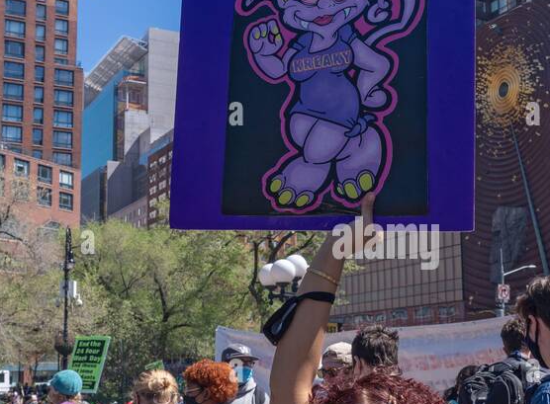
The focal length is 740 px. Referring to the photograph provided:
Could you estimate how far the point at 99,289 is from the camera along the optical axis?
37.9 m

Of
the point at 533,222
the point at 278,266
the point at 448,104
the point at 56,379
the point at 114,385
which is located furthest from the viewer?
the point at 533,222

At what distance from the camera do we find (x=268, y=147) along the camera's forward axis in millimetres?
2746

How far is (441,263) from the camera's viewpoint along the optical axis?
220 ft

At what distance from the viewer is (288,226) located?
248cm

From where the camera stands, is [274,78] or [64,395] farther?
[64,395]

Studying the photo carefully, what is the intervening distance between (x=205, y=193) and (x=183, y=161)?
138 millimetres

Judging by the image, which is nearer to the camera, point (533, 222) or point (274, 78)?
point (274, 78)

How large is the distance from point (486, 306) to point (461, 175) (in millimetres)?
64083

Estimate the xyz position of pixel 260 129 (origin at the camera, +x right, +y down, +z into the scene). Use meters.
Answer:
(-0.04, -0.26, 2.78)

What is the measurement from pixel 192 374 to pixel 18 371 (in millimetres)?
63393

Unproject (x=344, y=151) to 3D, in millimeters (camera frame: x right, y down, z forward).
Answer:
(250, -176, 2658)

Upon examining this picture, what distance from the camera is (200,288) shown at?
35.0 metres

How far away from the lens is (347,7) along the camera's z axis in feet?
9.36

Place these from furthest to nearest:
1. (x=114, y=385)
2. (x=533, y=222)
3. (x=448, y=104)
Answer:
1. (x=533, y=222)
2. (x=114, y=385)
3. (x=448, y=104)

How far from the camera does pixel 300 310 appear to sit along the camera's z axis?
206 cm

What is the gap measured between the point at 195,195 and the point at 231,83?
0.43 metres

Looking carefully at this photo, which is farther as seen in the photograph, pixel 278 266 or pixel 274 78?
pixel 278 266

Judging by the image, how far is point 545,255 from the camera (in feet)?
199

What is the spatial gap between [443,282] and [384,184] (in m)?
68.0

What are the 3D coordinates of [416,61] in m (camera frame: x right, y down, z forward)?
(0.52, -0.51, 2.73)

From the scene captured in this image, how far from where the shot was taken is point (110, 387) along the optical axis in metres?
37.7

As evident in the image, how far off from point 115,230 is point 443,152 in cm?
3775
